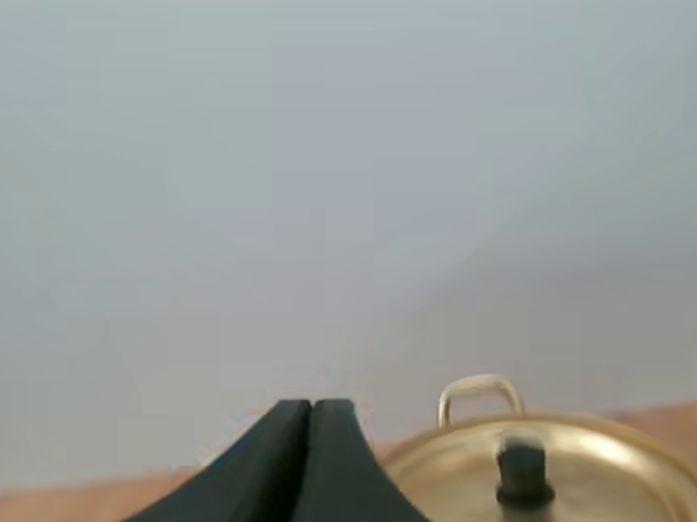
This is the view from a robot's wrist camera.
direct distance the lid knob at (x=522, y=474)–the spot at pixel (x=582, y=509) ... 1.3 inches
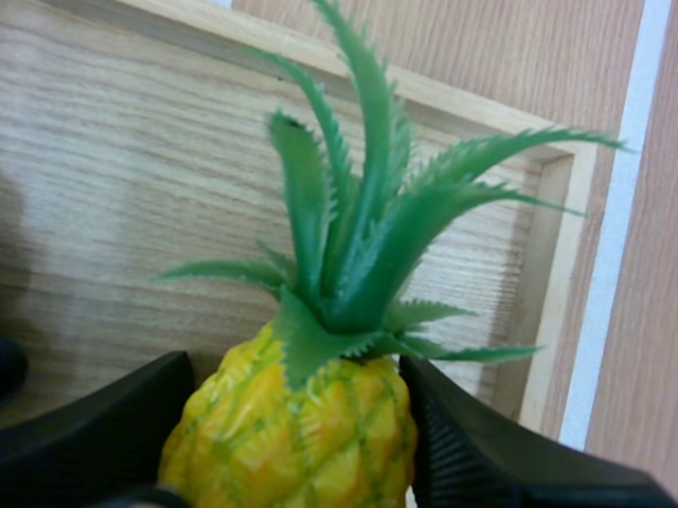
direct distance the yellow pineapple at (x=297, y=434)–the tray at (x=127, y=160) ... 3.7 inches
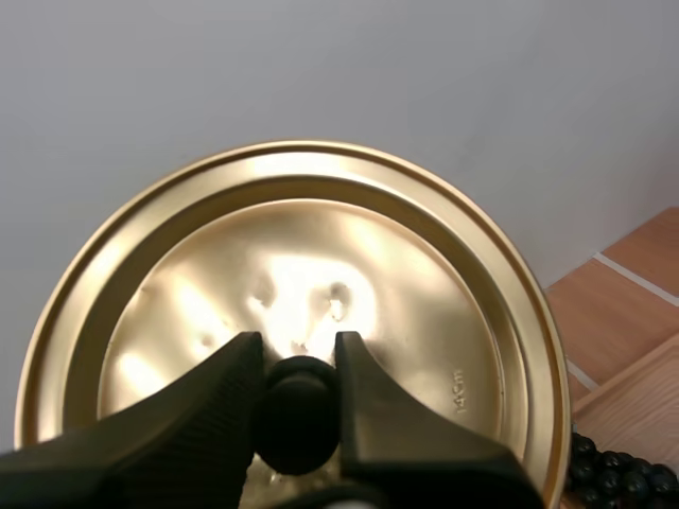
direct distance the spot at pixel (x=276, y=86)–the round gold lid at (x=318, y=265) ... 6.7 inches
